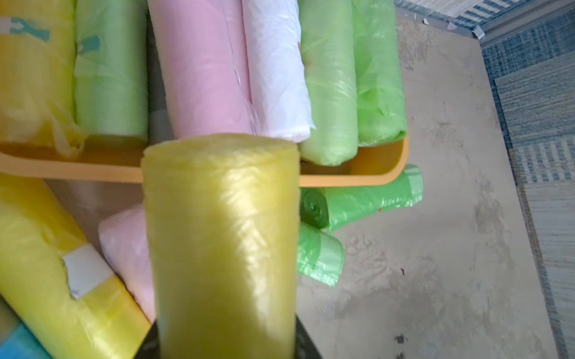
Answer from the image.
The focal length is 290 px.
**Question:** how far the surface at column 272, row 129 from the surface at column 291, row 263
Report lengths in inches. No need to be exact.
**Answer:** 5

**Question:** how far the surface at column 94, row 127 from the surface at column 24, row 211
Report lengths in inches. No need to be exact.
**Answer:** 2

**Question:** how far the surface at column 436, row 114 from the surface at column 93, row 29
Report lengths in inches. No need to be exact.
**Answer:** 18

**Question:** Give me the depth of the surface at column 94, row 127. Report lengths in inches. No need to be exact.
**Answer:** 6

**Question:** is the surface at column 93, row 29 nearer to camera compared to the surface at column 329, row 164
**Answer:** Yes.

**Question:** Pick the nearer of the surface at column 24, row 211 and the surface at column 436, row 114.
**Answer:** surface at column 24, row 211

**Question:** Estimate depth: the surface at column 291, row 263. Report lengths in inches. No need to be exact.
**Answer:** 3

